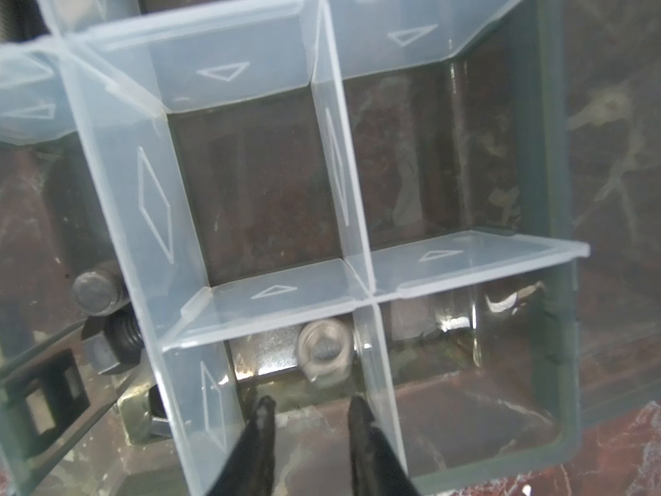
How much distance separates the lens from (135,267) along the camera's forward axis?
71mm

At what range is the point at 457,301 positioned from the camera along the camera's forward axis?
0.146m

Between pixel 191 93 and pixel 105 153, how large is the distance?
43mm

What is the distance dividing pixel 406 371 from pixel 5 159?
0.678 feet

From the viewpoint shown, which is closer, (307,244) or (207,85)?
(207,85)

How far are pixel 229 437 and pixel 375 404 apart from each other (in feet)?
0.204

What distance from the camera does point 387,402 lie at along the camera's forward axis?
0.089 metres

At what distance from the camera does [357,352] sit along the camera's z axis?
0.468 feet

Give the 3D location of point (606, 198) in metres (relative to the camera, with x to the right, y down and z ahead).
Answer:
(0.138, -0.023, 0.150)

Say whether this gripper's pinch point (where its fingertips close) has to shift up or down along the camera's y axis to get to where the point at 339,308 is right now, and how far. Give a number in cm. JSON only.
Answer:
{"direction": "up", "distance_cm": 3.5}

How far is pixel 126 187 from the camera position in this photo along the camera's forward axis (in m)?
0.075

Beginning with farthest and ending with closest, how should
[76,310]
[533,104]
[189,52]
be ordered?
[76,310] → [533,104] → [189,52]

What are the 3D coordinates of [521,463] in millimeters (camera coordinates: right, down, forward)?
(71, 75, 109)

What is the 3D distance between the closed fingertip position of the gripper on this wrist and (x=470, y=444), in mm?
69

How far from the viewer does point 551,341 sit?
10.8 cm

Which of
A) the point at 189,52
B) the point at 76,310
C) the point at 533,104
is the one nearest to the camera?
the point at 189,52

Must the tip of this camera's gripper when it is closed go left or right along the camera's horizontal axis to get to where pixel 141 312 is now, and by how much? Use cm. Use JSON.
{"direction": "left", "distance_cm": 4.5}

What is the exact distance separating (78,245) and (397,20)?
0.497 ft

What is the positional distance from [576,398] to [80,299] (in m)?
0.173

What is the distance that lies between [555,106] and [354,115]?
70 mm

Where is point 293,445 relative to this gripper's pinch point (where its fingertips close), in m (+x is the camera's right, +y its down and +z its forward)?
(-0.011, 0.035, 0.034)

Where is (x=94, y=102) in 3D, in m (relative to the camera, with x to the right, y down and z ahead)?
(-0.061, -0.035, 0.068)

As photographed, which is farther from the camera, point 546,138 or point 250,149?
point 250,149

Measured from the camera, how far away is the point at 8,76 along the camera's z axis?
0.064 meters

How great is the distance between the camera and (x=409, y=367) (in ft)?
0.487

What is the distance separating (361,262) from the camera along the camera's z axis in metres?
0.084

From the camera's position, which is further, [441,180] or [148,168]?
[441,180]
